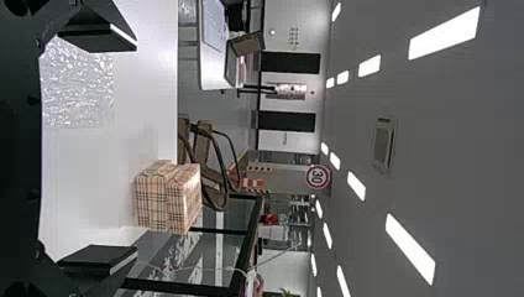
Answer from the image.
Query: What gripper opening do I need for the plaid box, in centimetres?
Result: 12cm
Query: Say the depth of the plaid box. I need it in centimetres.
Result: 47cm
